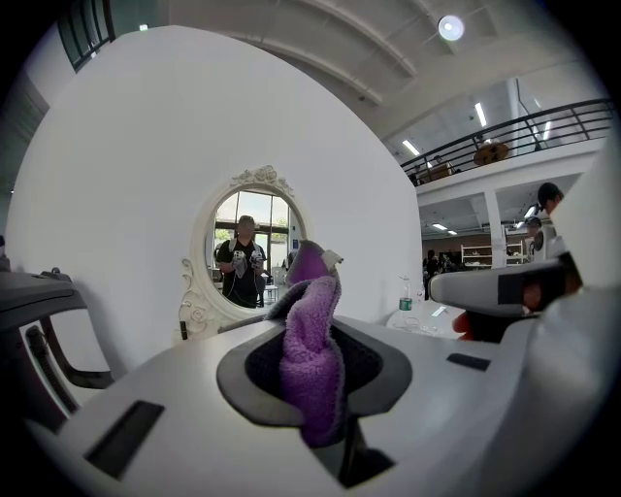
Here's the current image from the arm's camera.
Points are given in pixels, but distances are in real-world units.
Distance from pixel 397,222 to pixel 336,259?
52.1 inches

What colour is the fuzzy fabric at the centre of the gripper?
The fuzzy fabric is purple.

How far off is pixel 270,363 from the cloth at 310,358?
0.9 inches

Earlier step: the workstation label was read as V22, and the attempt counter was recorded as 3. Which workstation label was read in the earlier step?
The workstation label was read as V22.

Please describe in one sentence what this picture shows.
A wide-angle view from a gripper shows a fuzzy cloth held in front of a white wall with an ornate oval mirror, in which a person is reflected, inside a large building with an upper level.

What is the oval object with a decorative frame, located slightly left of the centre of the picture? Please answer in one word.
Mirror

